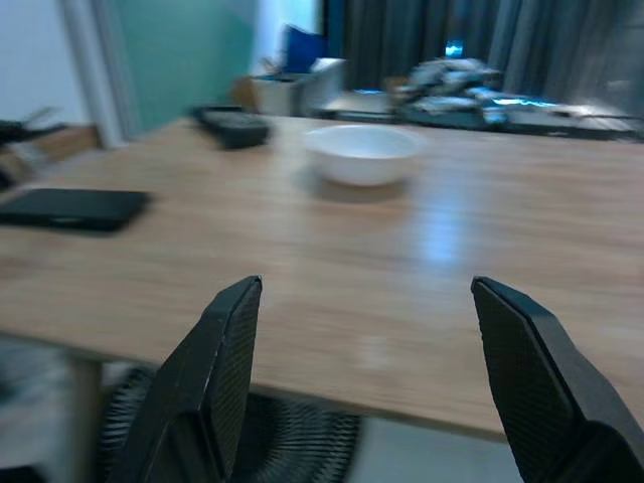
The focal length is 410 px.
The spot at (283, 387) is how far from the camera?
(A) 48.7 cm
(B) 22.6 cm
=> B
Find out if the spot at (184, 390) is farther than 4 cm from the camera
(A) Yes
(B) No
=> A
At what distance from the camera does the spot at (397, 340) appear?
(A) 38.2 cm
(B) 25.8 cm
(C) 17.5 cm
(D) 11.8 cm
=> B
Find the distance between the spot at (494, 360) and the spot at (317, 336).
(A) 17.6 cm
(B) 10.0 cm
=> A
How far away from the viewer does the spot at (351, 232) sit?
(A) 356.0 cm
(B) 80.3 cm
(C) 169.1 cm
(D) 38.1 cm
=> D
closest to cam between the spot at (317, 336) and the spot at (494, 360)?
(A) the spot at (317, 336)
(B) the spot at (494, 360)
=> B
